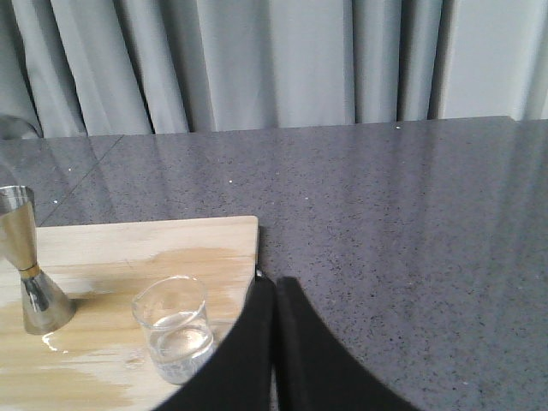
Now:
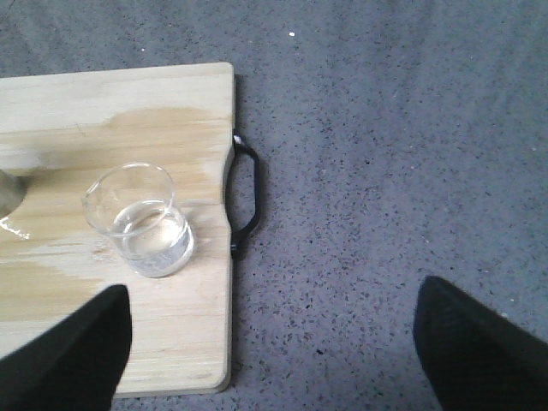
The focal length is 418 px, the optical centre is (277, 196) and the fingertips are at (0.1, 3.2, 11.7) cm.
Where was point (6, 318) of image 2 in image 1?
out of view
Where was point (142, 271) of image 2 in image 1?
[168, 377]
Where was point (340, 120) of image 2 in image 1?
[347, 261]
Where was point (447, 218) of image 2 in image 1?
[446, 344]
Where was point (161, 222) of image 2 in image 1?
[191, 332]
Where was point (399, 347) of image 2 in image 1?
out of view
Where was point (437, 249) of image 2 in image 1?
[439, 371]
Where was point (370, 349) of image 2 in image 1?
out of view
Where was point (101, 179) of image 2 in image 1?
[150, 288]
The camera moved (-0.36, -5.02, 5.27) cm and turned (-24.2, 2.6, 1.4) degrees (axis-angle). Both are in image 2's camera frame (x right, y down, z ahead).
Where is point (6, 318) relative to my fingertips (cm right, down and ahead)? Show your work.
Same point in image 1: out of view, so can't triangulate
Depth by eye ≈ 25.7 cm
Right of the camera ≈ -16.5 cm
Down from the camera ≈ 7.4 cm
From the fingertips = (right, down, depth) - fingertips = (-16.5, 7.4, 25.7) - (0.1, 3.2, 11.7) = (-16.6, 4.2, 14.0) cm
Between the fingers? no
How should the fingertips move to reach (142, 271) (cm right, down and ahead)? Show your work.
Same point in image 1: (168, 377)
Lens distortion: small
With the camera's turn undone = (168, 377) rotated by (24.2, -2.6, -1.4) degrees = (159, 194)
Shift in y = 194 - 271 = -77 px
Pixels from centre = 194 - 196 = -2 px
Depth = (focal length · move down - pixels from centre · move ahead) / shift = (418 · (-5.02) - (-2) · 5.27) / (-77) = (-2098.36 - (-10.54)) / (-77) = -2087.82 / (-77) = 27.1 cm
Right of the camera = (x - centre x) · depth / focal length = (142 - 277) · 27.1 / 418 = -8.8 cm
Down from the camera = (y - centre y) · depth / focal length = (271 - 196) · 27.1 / 418 = 4.9 cm
From the fingertips = (right, down, depth) - fingertips = (-8.8, 4.9, 27.1) - (0.1, 3.2, 11.7) = (-8.9, 1.7, 15.4) cm
Between the fingers? no
